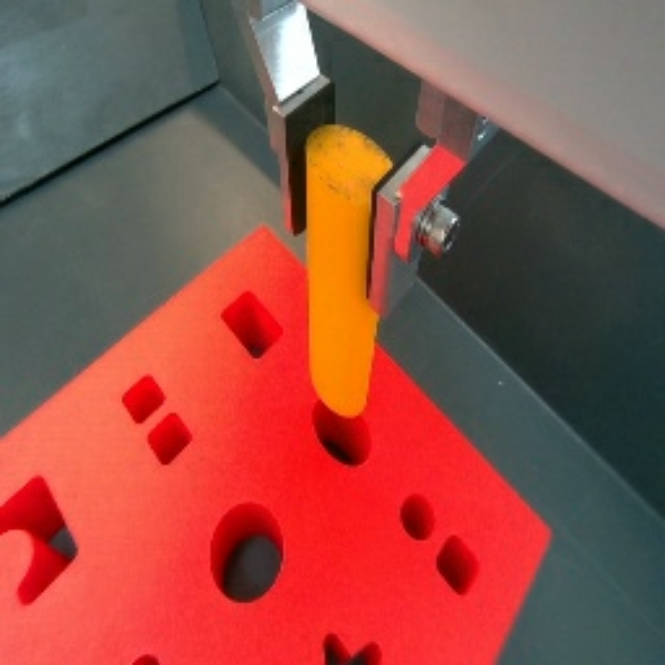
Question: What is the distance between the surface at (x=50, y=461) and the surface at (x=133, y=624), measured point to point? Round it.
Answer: 8 cm

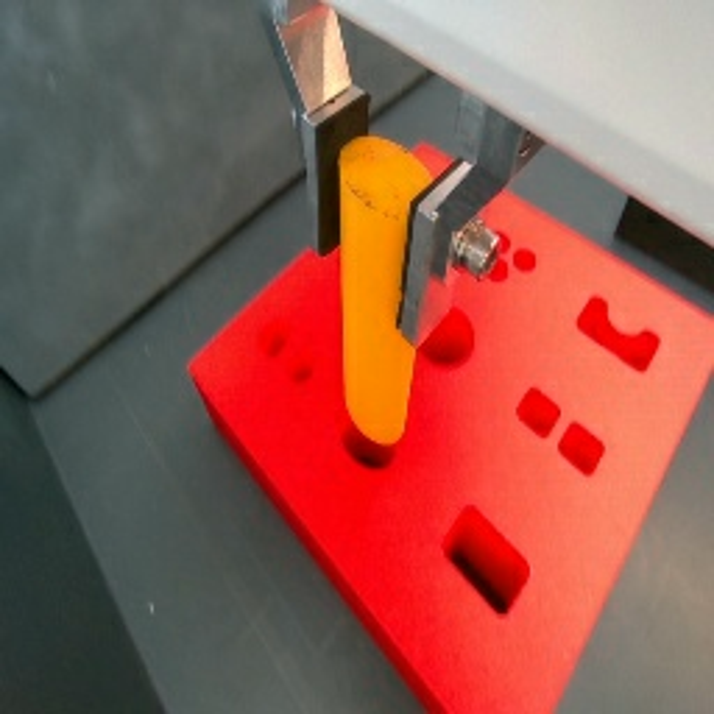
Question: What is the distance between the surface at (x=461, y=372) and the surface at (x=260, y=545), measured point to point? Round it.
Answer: 14 cm

